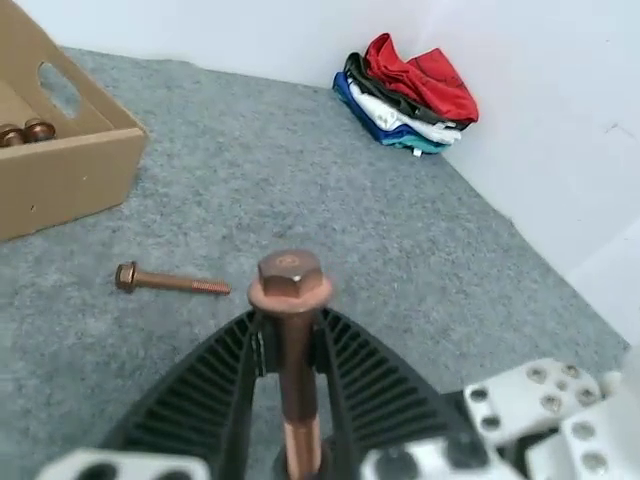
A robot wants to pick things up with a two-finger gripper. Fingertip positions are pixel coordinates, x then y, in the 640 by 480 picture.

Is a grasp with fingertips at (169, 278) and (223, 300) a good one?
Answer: No

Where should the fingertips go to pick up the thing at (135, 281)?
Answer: [[171, 267], [177, 305]]

